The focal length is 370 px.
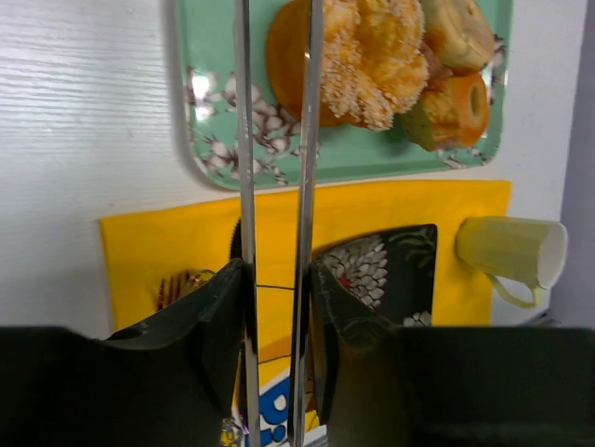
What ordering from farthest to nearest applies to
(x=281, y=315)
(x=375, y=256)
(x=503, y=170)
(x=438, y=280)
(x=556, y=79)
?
(x=556, y=79)
(x=503, y=170)
(x=438, y=280)
(x=375, y=256)
(x=281, y=315)

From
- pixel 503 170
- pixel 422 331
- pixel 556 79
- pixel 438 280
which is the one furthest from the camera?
pixel 556 79

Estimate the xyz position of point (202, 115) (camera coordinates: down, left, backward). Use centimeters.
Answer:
(-8.7, 6.9, -28.3)

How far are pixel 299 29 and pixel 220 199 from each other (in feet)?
0.471

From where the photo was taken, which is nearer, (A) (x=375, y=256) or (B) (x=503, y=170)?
(A) (x=375, y=256)

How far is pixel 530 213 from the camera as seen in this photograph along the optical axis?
2.084 ft

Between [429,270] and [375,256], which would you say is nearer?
[375,256]

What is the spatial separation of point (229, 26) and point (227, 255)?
18.3 centimetres

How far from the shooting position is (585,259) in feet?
2.397

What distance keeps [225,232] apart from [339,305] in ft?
0.741

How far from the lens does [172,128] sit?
275 mm

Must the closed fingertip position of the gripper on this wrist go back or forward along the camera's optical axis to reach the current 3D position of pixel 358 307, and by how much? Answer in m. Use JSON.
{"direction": "back", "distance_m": 0.057}

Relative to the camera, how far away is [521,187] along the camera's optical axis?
59.9 centimetres

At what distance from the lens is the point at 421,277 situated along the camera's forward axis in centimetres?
45.5

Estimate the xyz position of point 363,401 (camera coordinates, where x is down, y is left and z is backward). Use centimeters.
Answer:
(2.2, -0.9, -4.5)

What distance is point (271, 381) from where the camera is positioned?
36.8 centimetres

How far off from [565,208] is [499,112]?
1.193 feet

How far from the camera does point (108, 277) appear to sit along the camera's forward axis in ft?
0.850

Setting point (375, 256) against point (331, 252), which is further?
point (375, 256)

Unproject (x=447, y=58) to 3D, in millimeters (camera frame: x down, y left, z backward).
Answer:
(-170, -159, -366)

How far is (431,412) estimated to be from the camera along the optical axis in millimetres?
29

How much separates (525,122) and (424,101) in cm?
35.6

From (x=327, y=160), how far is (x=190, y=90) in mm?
146

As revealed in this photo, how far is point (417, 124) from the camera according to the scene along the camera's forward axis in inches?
14.50

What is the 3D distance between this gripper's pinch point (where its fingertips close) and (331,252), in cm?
20.8

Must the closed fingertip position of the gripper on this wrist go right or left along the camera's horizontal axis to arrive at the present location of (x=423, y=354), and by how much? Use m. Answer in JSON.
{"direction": "right", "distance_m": 0.017}

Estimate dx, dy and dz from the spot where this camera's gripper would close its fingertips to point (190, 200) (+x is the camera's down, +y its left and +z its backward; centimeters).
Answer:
(-3.8, 7.5, -14.2)
